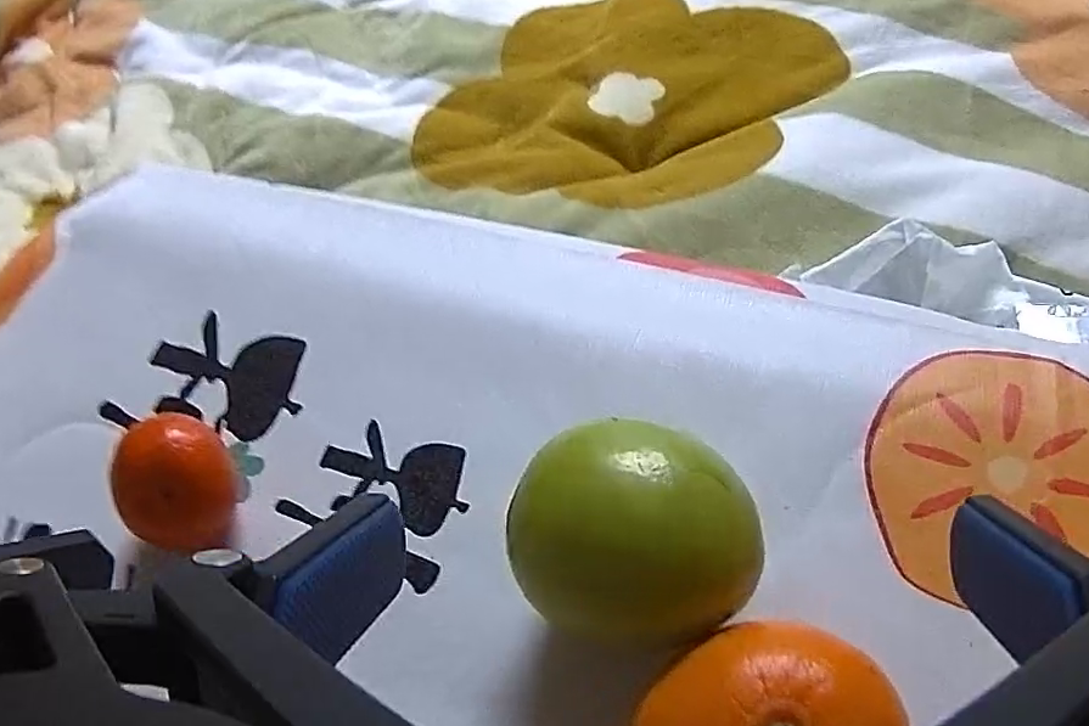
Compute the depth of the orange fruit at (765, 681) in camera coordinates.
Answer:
6.4 inches.
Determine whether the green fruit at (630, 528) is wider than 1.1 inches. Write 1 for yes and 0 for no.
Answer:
1
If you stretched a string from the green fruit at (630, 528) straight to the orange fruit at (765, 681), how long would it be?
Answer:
1.6 inches.
